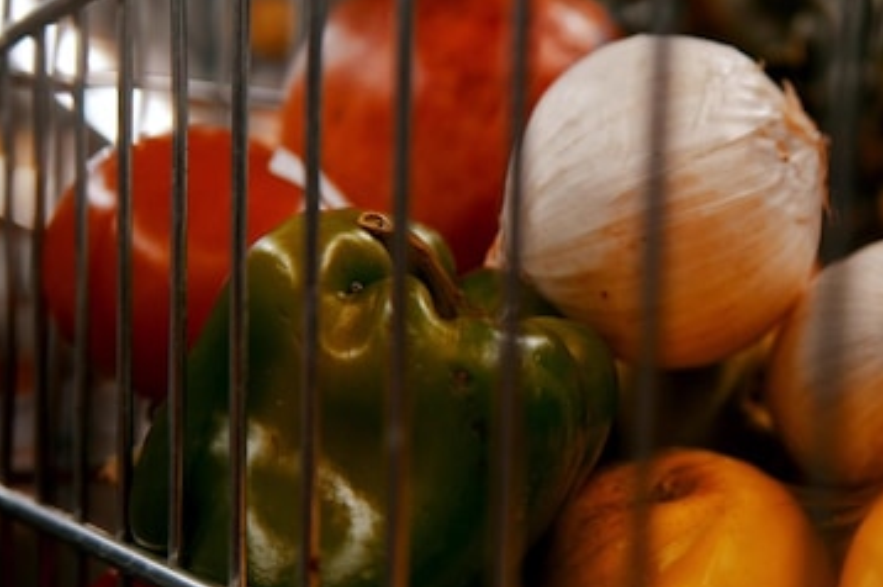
How far from the camera would you say the white onion seen at <704, 196> is in millimeters?

430

Before I do anything, I need to know how wide the white onion seen at <704, 196> is. (in millimeters)

72

Tell me how far it is between the pepper stem seen at <420, 265> and the white onion seen at <704, 196>. (in millimeters)

63

